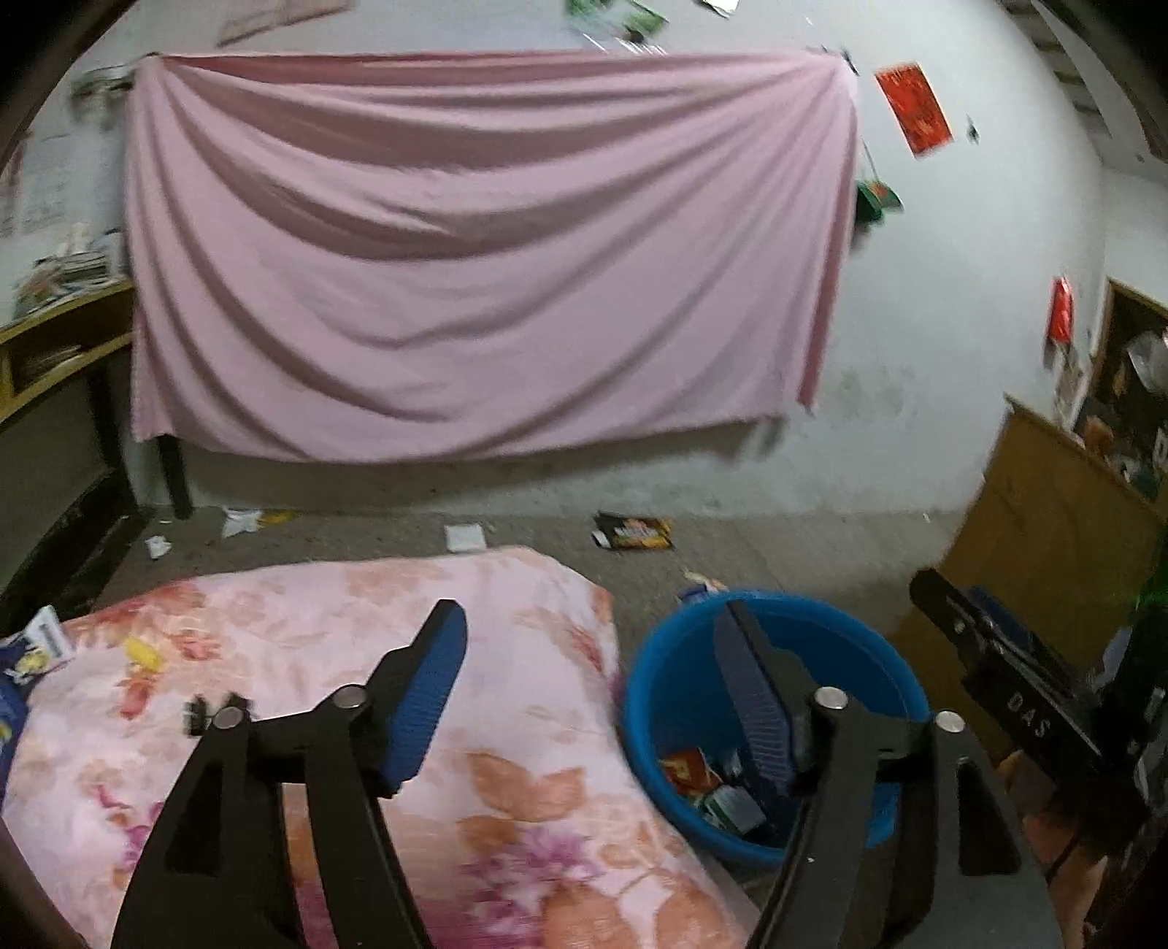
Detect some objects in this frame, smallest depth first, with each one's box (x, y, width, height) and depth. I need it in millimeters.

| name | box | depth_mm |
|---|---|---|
| blue plastic tub | [622, 591, 307, 278] | 404 |
| pink cloth | [127, 52, 731, 410] | 754 |
| green hanging object | [856, 179, 47, 46] | 809 |
| white paper scrap | [445, 523, 42, 30] | 1110 |

